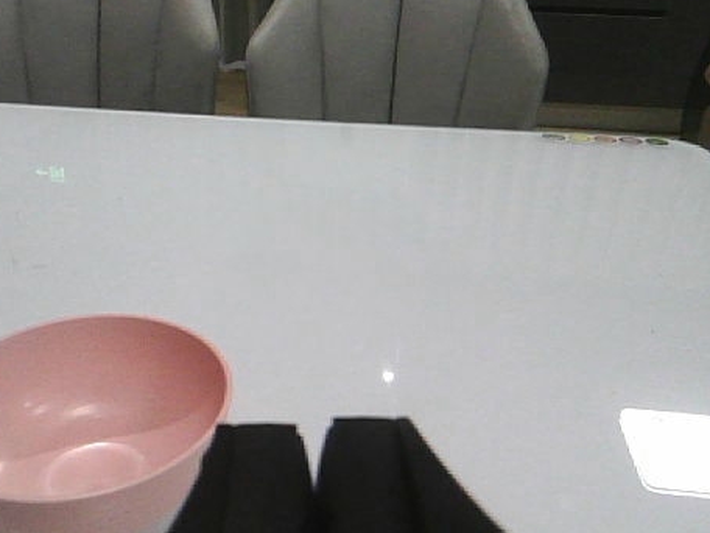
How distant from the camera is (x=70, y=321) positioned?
1.282 ft

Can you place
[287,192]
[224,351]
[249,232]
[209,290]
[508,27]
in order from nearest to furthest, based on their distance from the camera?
[224,351], [209,290], [249,232], [287,192], [508,27]

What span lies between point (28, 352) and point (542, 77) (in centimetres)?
99.3

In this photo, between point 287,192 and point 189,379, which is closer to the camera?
point 189,379

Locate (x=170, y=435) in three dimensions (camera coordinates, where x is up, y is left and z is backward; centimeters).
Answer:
(-8.6, 9.4, -38.5)

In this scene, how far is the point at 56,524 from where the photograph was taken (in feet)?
0.997

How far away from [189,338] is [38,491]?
0.101 metres

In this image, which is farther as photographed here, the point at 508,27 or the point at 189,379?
the point at 508,27

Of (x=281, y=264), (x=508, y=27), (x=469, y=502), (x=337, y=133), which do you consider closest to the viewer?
(x=469, y=502)

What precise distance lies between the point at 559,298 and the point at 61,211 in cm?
41.6

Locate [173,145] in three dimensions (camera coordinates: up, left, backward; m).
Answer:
(0.130, 0.195, -0.812)

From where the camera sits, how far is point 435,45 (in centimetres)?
129.3

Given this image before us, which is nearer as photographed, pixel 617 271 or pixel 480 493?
pixel 480 493

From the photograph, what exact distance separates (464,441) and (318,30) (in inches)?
39.31

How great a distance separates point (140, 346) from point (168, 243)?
218 mm

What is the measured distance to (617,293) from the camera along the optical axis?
1.891ft

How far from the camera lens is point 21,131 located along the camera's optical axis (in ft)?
2.706

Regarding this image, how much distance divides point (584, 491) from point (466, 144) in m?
0.525

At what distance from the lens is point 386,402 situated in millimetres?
443

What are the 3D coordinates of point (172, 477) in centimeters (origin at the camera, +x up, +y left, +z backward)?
(-8.7, 7.5, -31.1)

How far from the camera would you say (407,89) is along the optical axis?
1326mm

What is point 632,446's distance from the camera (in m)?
0.426

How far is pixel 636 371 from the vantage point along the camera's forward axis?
1.603 ft
